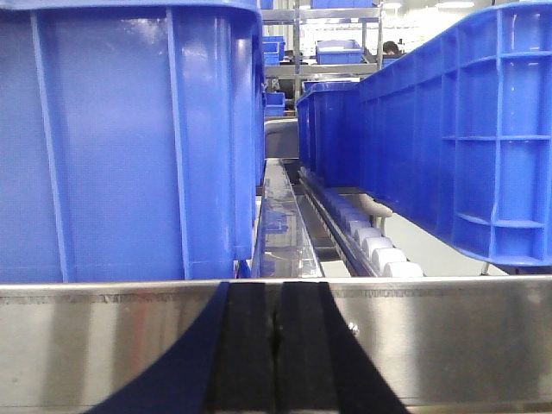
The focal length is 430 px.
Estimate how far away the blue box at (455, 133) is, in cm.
29.8
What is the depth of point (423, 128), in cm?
37.8
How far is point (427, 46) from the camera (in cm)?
34.0
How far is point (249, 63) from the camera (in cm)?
27.2
